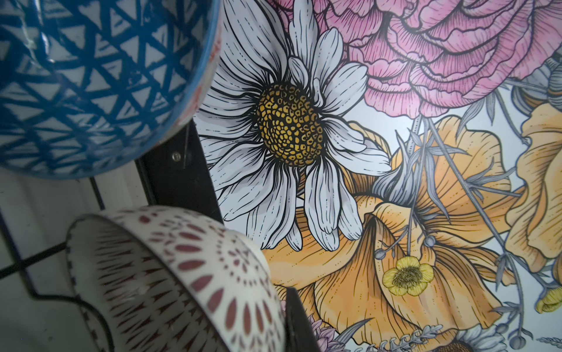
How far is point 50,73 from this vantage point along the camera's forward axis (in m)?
0.10

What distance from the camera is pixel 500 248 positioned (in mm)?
255

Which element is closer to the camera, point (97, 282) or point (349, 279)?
point (97, 282)

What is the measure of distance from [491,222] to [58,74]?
0.42 m

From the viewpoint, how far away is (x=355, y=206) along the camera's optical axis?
0.26 meters

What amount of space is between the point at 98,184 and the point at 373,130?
26.4cm

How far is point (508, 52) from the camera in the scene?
21.5 centimetres

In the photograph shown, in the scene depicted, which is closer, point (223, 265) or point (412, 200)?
point (223, 265)

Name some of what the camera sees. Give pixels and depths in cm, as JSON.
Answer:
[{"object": "blue-triangle bowl", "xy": [85, 85], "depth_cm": 10.1}]

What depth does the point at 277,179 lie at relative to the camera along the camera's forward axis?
0.27 m

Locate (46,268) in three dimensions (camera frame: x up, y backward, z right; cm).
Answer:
(-3.1, -8.1, -9.5)

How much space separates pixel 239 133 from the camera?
0.26 metres

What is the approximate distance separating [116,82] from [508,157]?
38.5cm

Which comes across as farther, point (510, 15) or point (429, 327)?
point (429, 327)

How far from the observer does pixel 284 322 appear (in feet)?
0.23

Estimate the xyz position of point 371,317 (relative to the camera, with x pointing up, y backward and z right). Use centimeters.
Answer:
(-18.1, -29.2, 14.3)

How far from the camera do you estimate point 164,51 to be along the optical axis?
10.2 centimetres

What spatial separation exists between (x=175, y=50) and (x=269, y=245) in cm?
24.2
